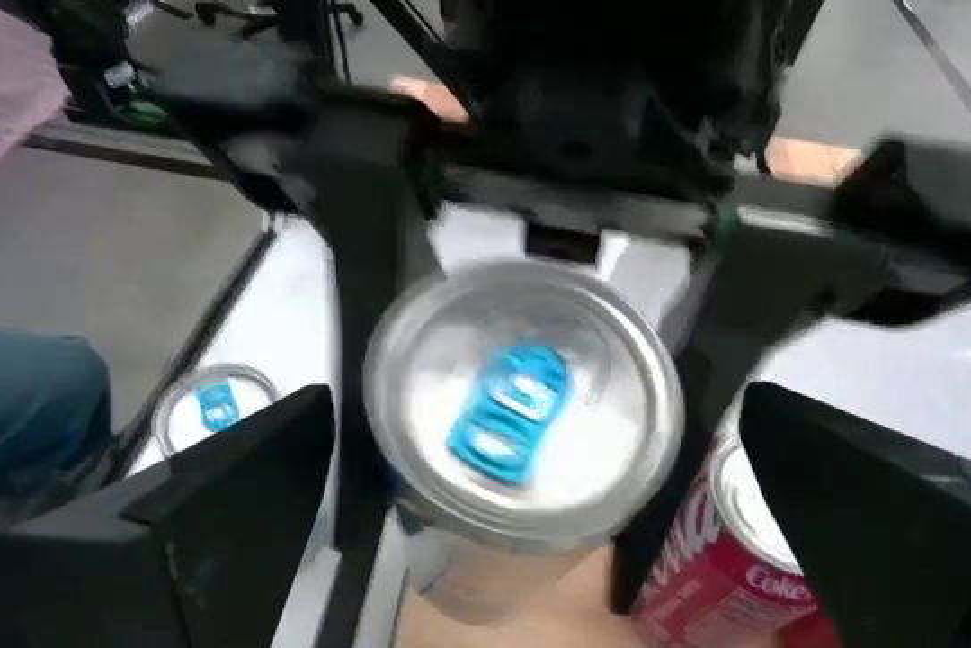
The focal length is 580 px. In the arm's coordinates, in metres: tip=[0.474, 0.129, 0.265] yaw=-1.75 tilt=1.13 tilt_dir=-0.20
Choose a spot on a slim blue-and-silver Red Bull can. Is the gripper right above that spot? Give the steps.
Slim blue-and-silver Red Bull can: pixel (525, 396)
Going straight down, the gripper lands at: (543, 423)
Error right in the picture ≈ -0.004 m
Error up in the picture ≈ -0.005 m (as if seen from straight overhead; perspective puts the point's pixel above the landing spot)
Picture right, in the arm's axes = (cos(yaw), sin(yaw)) = (cos(-1.75), sin(-1.75)) = (-0.178, -0.984)
Picture up, in the arm's axes = (-sin(yaw), cos(yaw)) = (0.984, -0.178)
Move = error right · picture right + error up · picture up = -0.004 · (-0.178, -0.984) + (-0.005) · (0.984, -0.178) = (-0.004, 0.005) m
New position = tip + move = (0.474, 0.129) + (-0.004, 0.005) = (0.470, 0.134) m
Length of the move = √((-0.004)² + 0.005²) = 0.006 m
Lined up (within 0.02 m)? 0.006 < 0.02, so yes
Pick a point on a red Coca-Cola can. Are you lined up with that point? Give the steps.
Red Coca-Cola can: pixel (725, 593)
Going straight down, the gripper lands at: (543, 423)
Error right in the picture ≈ 0.080 m
Error up in the picture ≈ 0.012 m (as if seen from straight overhead; perspective puts the point's pixel below the landing spot)
Picture right, in the arm's axes = (cos(yaw), sin(yaw)) = (cos(-1.75), sin(-1.75)) = (-0.178, -0.984)
Picture up, in the arm's axes = (-sin(yaw), cos(yaw)) = (0.984, -0.178)
Move = error right · picture right + error up · picture up = 0.080 · (-0.178, -0.984) + 0.012 · (0.984, -0.178) = (-0.002, -0.081) m
New position = tip + move = (0.474, 0.129) + (-0.002, -0.081) = (0.472, 0.048) m
Length of the move = √((-0.002)² + (-0.081)²) = 0.081 m
Lined up (within 0.02 m)? 0.081 ≥ 0.02, so no
